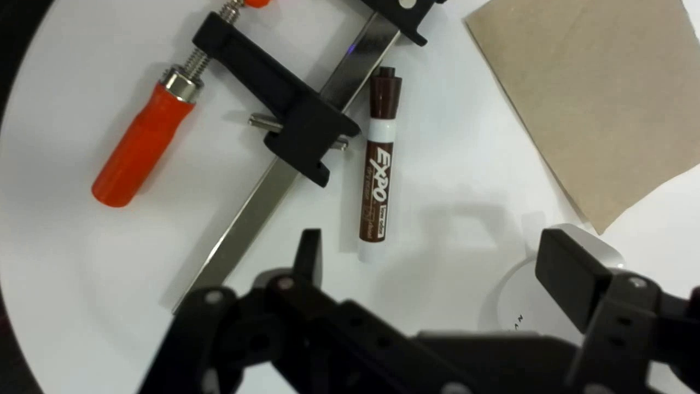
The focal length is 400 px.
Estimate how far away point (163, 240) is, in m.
0.253
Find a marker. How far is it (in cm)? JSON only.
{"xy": [385, 83], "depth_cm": 21.5}
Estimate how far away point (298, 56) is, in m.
0.220
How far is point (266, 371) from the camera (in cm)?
29.3
